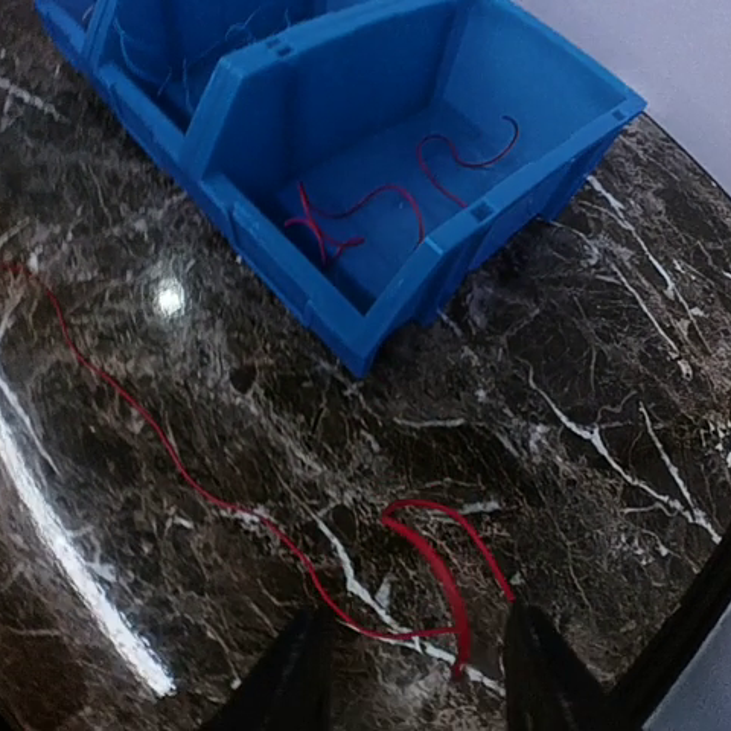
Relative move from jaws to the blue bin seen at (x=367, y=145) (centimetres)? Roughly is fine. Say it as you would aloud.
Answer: Left: four centimetres, up: eight centimetres, forward: thirty-three centimetres
